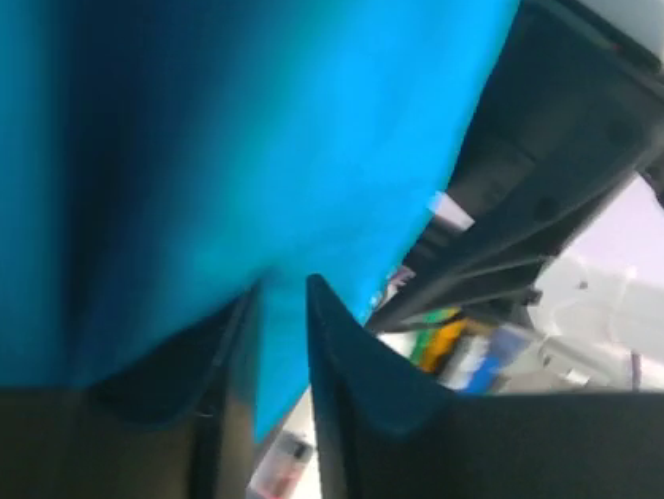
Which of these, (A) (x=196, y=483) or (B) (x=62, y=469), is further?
(A) (x=196, y=483)

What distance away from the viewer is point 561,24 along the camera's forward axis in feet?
0.668

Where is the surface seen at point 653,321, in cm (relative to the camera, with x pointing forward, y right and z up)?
(50.6, 24.9, -5.5)

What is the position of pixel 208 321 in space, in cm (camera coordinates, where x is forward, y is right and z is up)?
(10.8, -2.1, -1.2)

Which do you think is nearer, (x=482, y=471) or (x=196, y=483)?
(x=482, y=471)

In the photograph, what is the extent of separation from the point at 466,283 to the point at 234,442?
0.162 metres

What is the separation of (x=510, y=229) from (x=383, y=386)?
0.511ft

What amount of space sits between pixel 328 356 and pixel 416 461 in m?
0.053

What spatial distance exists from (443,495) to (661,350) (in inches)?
21.10

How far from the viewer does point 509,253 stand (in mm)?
235

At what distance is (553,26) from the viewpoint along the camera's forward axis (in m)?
0.205

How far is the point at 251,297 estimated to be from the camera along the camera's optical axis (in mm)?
128

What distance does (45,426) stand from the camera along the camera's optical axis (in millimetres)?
32

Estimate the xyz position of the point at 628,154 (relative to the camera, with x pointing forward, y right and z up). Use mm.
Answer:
(204, 94, 30)

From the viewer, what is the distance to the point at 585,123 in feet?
0.684

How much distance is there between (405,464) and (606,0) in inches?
7.84

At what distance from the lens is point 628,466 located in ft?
0.108

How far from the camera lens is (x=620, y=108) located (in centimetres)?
20.2

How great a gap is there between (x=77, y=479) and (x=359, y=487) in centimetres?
2.5

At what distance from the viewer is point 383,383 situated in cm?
8.2
